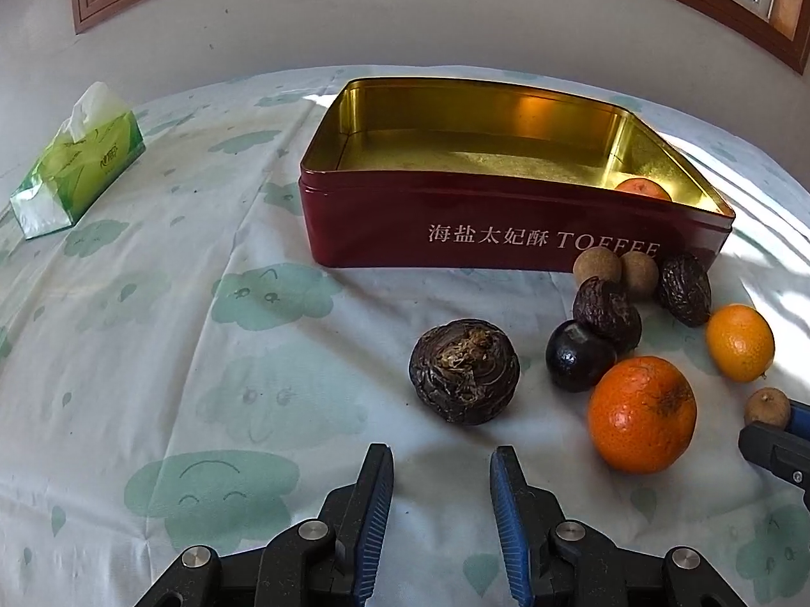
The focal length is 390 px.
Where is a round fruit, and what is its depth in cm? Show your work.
Position in the image: (580, 355)
Edges: (559, 387), (593, 332)
Apparent size = √((593 - 559)² + (387 - 332)²) = 65 px
Actual size ≈ 2.4 cm
Depth = focal length × actual size / apparent size = 390 × 2.4 / 65 = 14.4 cm
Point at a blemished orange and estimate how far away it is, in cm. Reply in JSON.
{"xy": [641, 418], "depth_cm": 11.0}
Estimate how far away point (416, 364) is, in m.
0.134
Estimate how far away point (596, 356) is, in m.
0.137
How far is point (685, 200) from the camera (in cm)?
21.4
